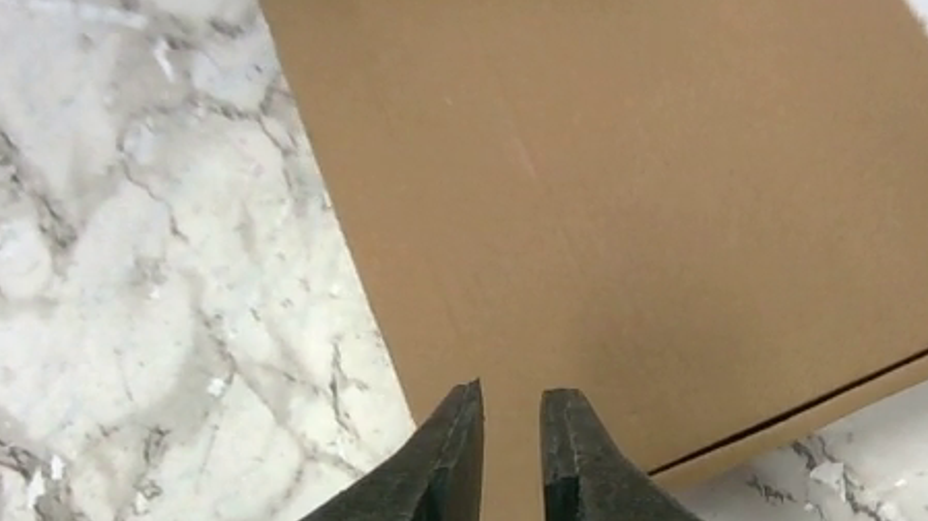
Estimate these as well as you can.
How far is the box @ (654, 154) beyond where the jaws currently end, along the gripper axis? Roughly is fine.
3 inches.
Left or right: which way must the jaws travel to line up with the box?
Right.
